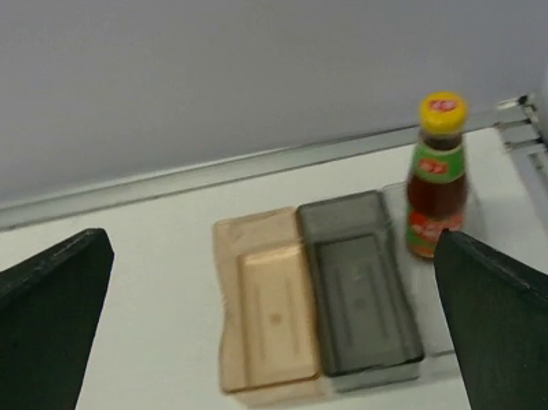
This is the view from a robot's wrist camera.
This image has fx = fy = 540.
finger-to-red bottle near (437,187) gap: 30.2 cm
finger-to-tray near (233,318) gap: 37.8 cm
